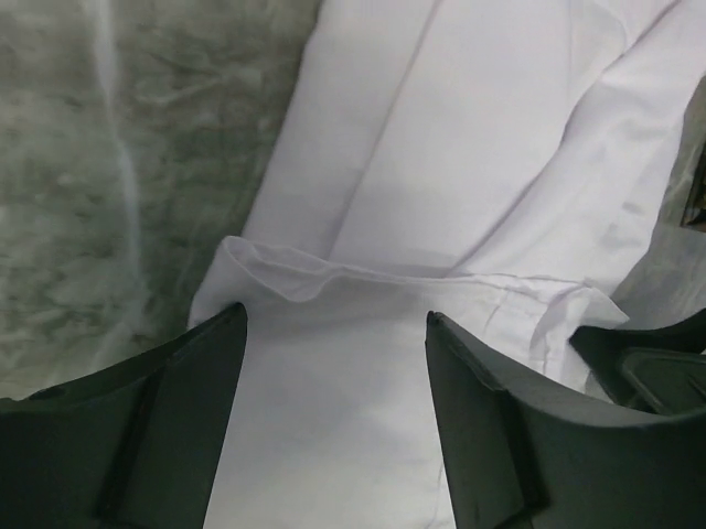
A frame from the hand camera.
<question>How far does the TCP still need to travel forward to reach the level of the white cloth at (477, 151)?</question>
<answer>around 72 millimetres</answer>
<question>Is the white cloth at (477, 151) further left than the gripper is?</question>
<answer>no</answer>
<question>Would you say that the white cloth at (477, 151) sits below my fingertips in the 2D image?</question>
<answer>no</answer>
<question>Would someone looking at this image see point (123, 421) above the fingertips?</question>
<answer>no</answer>
